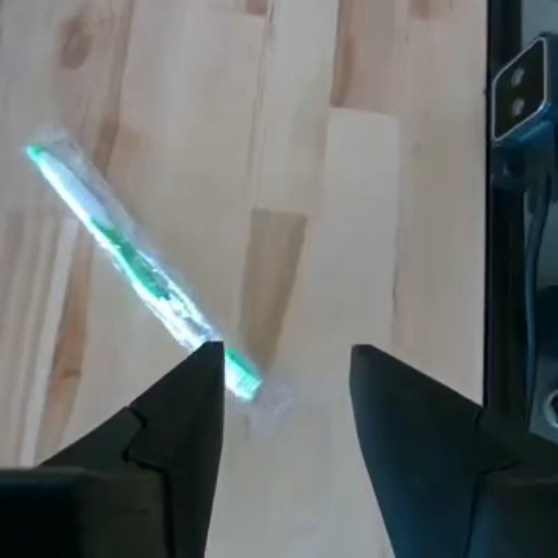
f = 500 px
Left or right of the gripper: the wrapped green toothbrush located at (x=135, y=270)?
=> left
i need the depth for the wrapped green toothbrush located at (x=135, y=270)
(Unit: mm) Leave out the unit.
=> 263
